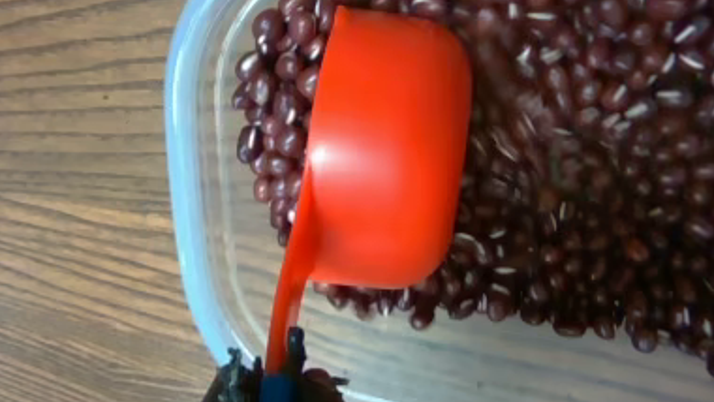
<question>From where the camera sits, does the spot at pixel (568, 309) lie nearer than the spot at pixel (386, 100)?</question>
<answer>No.</answer>
<question>From where the camera sits, does the spot at pixel (421, 384) lie nearer than the spot at pixel (2, 284)?</question>
<answer>Yes.</answer>
<question>From where the camera sits, does the spot at pixel (46, 378) lie nearer than the spot at pixel (91, 30)?</question>
<answer>No.</answer>
